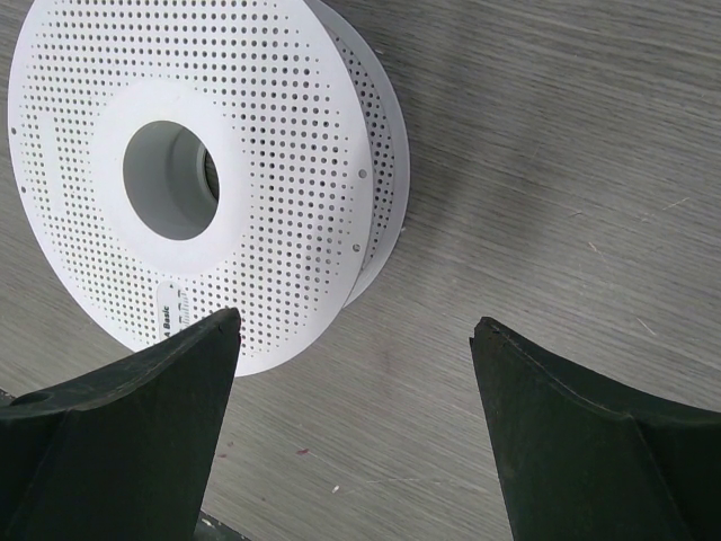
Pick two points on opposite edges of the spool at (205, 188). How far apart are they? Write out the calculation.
Real size ≈ 20.9 cm
Opposite edges: (18, 188), (409, 188)
Size in pixels = 409 - 18 = 391 px
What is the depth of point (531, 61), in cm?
19.9
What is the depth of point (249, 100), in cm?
17.7
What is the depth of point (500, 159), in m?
0.215
